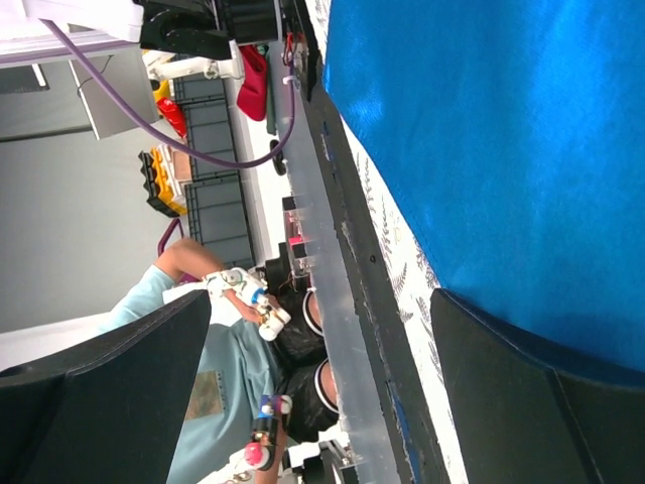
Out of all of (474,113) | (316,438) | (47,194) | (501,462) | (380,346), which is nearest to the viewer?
(501,462)

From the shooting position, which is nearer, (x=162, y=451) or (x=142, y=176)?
(x=162, y=451)

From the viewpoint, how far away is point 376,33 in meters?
0.176

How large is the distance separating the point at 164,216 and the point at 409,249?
255.7 centimetres

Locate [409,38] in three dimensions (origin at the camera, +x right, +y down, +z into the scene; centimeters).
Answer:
(3.2, -7.8, 14.7)

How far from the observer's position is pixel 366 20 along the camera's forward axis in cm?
18.1

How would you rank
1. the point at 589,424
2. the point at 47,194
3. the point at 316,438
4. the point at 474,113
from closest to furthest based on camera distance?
the point at 589,424
the point at 474,113
the point at 316,438
the point at 47,194

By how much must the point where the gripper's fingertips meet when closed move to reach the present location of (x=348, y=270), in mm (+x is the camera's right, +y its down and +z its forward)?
(25, 3, 219)

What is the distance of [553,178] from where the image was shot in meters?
0.090

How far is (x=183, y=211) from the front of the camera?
2.517 meters

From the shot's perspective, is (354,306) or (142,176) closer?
(354,306)

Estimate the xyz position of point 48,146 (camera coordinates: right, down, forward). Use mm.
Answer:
(-1855, -675, 2651)

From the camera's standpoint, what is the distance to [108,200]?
2.542 metres

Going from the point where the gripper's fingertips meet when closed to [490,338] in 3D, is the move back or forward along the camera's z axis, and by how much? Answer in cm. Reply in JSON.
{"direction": "back", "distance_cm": 5.3}

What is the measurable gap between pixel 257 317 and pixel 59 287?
7.079ft

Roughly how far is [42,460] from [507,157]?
11.9cm

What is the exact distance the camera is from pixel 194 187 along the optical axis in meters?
2.450

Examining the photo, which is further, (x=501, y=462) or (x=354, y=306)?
(x=354, y=306)

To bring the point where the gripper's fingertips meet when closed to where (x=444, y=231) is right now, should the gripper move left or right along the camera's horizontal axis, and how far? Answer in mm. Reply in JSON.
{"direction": "right", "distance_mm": 48}

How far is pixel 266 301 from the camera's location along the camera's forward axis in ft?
2.893

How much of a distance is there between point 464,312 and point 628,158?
0.058 metres

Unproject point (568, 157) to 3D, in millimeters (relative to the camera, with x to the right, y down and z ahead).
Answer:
(53, -19, 85)

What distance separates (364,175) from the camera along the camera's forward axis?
10.04 inches

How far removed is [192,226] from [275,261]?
1.459 meters

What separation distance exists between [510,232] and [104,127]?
113.2 cm

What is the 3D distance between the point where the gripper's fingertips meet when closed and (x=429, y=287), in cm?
6.1

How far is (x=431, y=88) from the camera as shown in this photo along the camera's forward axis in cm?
13.8
